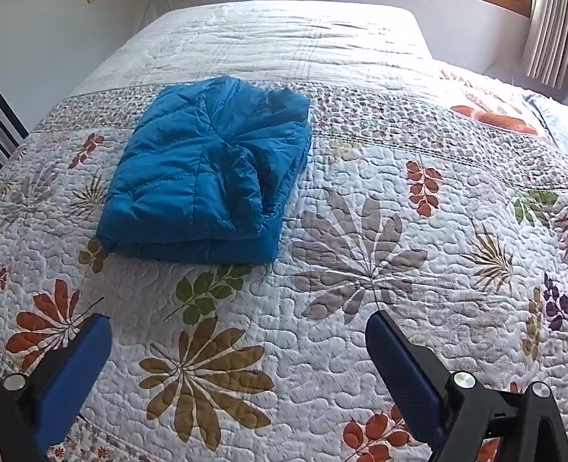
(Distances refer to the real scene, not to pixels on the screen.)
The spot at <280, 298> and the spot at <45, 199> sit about 17.8 in from each other.
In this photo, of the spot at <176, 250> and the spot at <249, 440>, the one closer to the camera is the spot at <249, 440>.
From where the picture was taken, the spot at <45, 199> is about 17.5 in away.
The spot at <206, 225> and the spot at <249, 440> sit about 8.3 in from each other.
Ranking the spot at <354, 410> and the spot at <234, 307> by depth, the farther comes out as the spot at <234, 307>.
